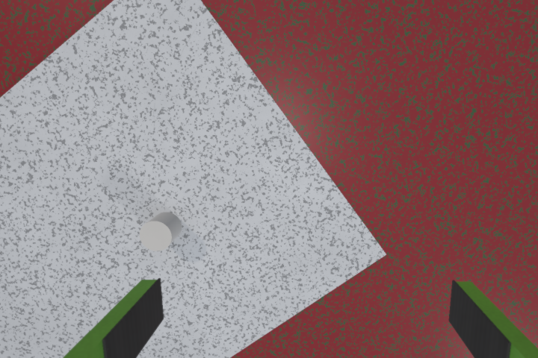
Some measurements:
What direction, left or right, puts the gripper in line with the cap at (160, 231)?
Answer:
Left
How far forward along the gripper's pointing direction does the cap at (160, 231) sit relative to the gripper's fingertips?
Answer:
0.147 metres
